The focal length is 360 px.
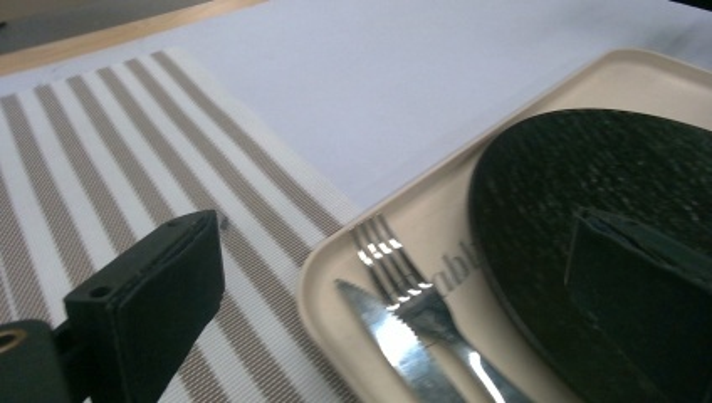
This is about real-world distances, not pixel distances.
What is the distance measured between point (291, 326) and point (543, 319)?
0.11 metres

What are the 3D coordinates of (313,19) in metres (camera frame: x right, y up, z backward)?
(-0.044, 0.194, -0.387)

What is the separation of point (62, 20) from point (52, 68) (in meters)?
1.02

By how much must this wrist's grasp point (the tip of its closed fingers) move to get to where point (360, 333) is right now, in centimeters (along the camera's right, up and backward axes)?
(-0.8, -5.2, -4.7)

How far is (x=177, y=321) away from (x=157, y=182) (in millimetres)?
176

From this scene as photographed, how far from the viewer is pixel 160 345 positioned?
0.218 ft

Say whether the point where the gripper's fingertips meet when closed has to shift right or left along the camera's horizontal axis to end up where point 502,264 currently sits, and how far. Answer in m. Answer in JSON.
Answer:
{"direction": "right", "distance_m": 0.057}

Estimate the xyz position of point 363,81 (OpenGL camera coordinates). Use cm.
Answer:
(0.7, 10.0, -30.4)

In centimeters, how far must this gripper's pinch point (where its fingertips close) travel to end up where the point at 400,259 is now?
7.7

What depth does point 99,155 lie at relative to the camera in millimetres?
236

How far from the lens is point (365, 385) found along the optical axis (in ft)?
0.47

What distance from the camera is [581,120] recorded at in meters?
0.24

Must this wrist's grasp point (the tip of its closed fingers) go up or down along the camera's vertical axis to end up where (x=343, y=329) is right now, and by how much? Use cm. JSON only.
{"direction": "down", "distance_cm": 5.0}

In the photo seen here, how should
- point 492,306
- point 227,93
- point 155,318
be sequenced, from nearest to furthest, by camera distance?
point 155,318
point 492,306
point 227,93

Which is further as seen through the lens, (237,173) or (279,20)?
(279,20)

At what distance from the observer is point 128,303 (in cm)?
5.8

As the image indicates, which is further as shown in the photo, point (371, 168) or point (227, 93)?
point (227, 93)

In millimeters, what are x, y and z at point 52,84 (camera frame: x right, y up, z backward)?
(-244, 94, -291)

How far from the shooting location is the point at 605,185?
0.21m

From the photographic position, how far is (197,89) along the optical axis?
0.29 m

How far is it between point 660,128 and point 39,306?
359mm

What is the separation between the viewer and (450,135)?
25.8cm

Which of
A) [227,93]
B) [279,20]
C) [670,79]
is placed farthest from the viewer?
[279,20]

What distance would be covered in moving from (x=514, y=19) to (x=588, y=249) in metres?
0.40

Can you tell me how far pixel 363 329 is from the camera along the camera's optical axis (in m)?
0.16

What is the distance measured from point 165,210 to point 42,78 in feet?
0.67

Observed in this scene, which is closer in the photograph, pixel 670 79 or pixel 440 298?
pixel 440 298
